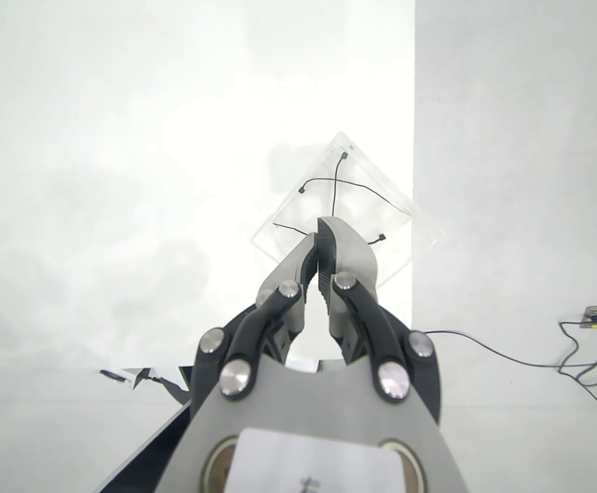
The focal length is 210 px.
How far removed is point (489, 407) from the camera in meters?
1.161

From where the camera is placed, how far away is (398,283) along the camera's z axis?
0.646 feet

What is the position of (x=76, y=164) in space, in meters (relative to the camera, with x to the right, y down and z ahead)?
(-0.208, -0.058, 0.180)

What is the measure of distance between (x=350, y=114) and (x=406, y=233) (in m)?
0.107

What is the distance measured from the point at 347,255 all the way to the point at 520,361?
155.7 cm

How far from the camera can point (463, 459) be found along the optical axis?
1.287 metres

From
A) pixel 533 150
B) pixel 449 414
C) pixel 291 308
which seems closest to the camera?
pixel 291 308

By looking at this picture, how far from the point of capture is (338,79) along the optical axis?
14.9 centimetres

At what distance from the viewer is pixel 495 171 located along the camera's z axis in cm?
84.1

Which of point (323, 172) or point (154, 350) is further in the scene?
point (154, 350)

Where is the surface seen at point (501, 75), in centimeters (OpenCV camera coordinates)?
(66.7, -55.9, 75.1)

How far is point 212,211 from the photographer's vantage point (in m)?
0.187

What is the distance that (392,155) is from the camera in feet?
0.533

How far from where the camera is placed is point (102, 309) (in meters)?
0.232

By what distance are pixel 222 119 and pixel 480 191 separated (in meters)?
1.038

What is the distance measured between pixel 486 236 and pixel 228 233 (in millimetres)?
1098

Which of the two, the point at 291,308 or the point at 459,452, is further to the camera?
the point at 459,452
